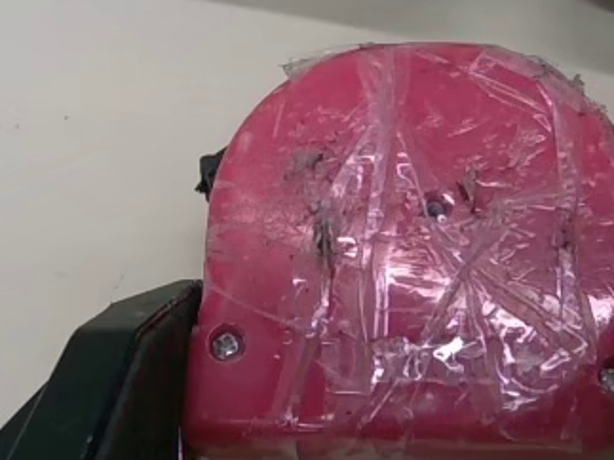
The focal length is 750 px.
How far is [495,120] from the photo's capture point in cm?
9.5

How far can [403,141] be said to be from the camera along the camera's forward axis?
0.310ft

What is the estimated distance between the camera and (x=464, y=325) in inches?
3.26

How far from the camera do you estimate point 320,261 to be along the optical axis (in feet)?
0.291

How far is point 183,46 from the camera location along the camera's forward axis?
0.430 feet

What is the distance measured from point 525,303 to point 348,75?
3.9 cm

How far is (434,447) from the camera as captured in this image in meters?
0.081

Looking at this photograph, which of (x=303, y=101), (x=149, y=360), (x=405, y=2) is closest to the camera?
(x=149, y=360)

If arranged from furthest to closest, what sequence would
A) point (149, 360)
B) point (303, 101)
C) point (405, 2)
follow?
point (405, 2)
point (303, 101)
point (149, 360)

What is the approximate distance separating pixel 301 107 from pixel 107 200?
38mm

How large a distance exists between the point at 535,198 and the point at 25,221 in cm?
7.8

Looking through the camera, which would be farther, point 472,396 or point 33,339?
point 33,339

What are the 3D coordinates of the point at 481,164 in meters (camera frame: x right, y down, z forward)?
(0.022, -0.008, 0.092)

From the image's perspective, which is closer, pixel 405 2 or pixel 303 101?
pixel 303 101

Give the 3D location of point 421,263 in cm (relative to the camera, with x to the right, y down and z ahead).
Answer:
(1.4, 0.4, 8.7)

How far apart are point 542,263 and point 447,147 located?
0.063 feet

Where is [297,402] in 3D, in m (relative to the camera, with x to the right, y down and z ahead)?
(-0.001, 0.019, 0.083)

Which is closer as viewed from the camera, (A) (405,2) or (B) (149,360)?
(B) (149,360)

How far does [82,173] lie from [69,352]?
0.166 feet

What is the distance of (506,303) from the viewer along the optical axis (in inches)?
3.28

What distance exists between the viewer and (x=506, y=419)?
0.079 m

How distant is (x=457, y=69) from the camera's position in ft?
0.326

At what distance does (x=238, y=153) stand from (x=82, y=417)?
0.042 metres
